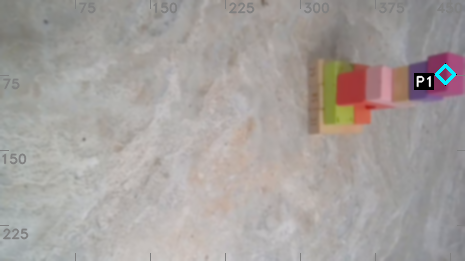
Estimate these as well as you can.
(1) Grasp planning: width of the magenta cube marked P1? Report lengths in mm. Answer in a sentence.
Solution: Width-wise, the magenta cube marked P1 comes in at 30 millimetres.
